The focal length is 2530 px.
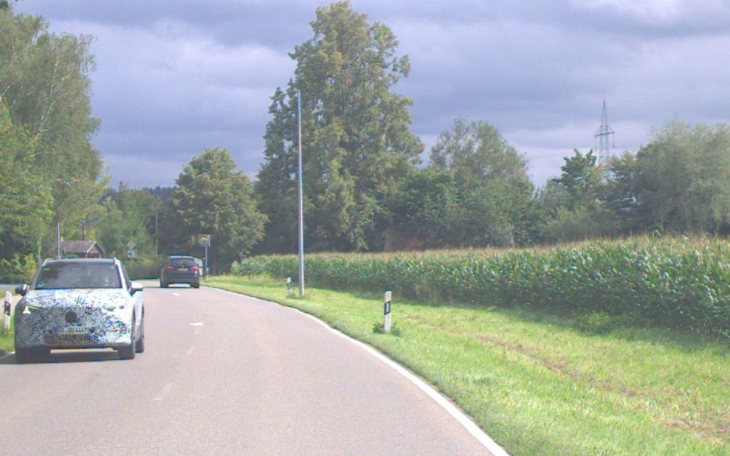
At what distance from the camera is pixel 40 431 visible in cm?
2298

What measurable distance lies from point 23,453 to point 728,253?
106 ft

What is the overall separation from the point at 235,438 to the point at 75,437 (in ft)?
4.67

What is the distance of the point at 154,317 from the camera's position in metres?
40.4

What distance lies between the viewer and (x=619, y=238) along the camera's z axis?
214 ft

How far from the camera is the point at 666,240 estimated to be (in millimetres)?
58675

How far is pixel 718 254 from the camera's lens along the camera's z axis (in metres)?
51.9

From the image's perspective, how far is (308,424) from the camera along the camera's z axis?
23.7 metres

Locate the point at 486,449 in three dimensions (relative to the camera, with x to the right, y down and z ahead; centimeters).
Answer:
(99, 179, 2056)

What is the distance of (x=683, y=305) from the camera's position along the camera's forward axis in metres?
56.2

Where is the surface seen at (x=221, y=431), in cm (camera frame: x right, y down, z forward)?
(-130, 182, 2281)

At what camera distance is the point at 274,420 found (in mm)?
24180

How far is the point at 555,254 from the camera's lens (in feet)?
248

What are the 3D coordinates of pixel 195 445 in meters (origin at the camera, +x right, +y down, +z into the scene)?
(-1.41, 1.79, 20.94)
